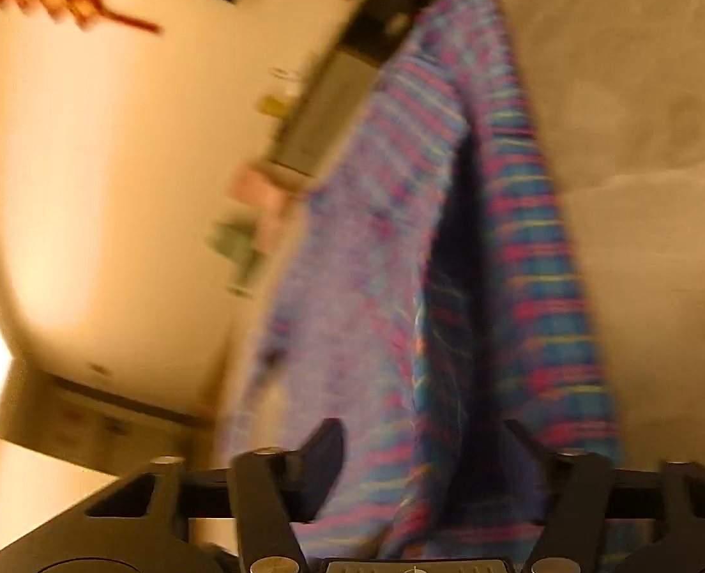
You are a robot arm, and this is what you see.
- Find the depth of the point at (202, 234). Roughly is fine.
- Estimated at 2.9m.
- Which of these two is further from the camera: the point at (215, 295), the point at (188, 209)?
- That would be the point at (215, 295).
- Determine whether the point at (74, 129) is positioned at a distance of less than 1m from the camera.
- no
- Could you estimate how far the point at (589, 103) is from the camera? Roughly is fine.
- 0.2m.
- The point at (680, 152) closer than 0.07m to the lens?
- no
- Compute the depth of the point at (200, 235) in camera coordinates. Roughly is fine.
- Maybe 2.9m.
